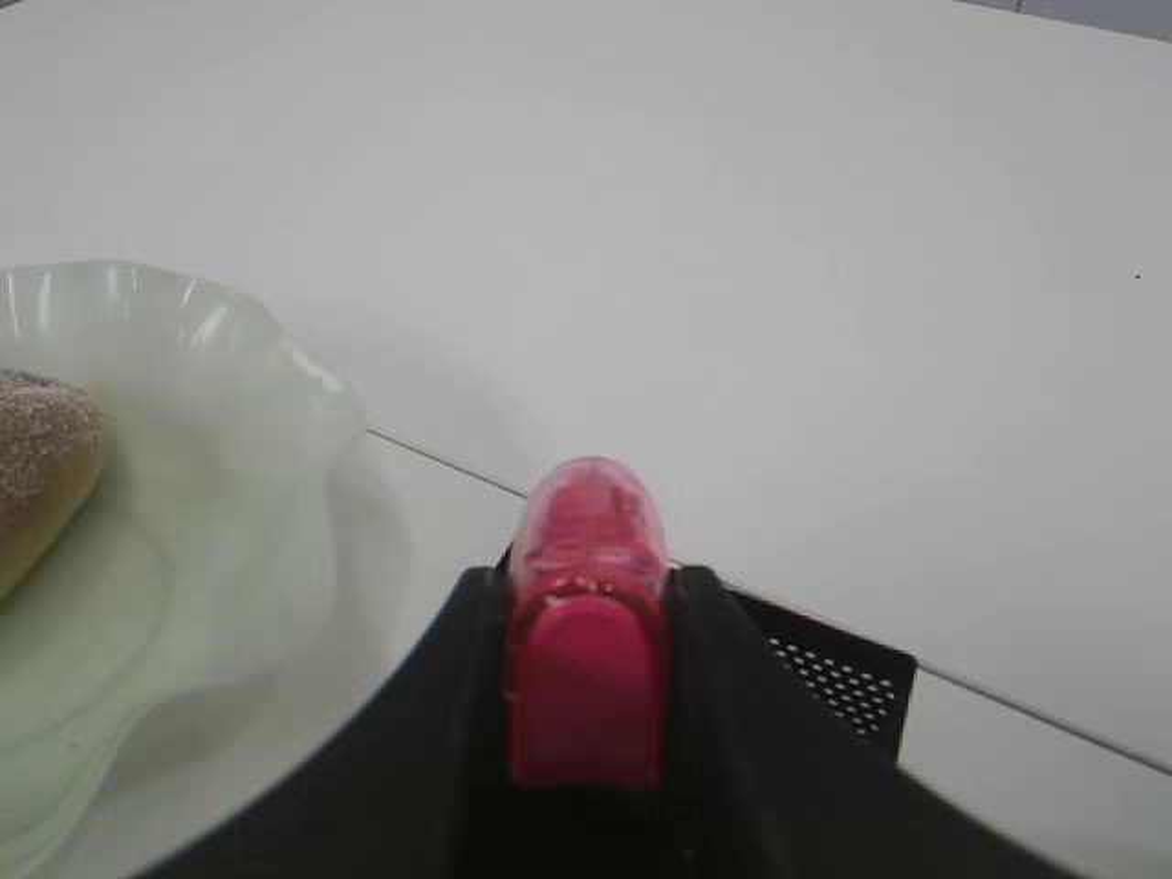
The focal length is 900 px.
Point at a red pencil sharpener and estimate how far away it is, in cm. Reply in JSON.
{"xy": [586, 632], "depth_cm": 10.0}
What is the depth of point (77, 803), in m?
0.191
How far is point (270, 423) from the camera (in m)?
0.295
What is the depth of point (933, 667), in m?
0.268
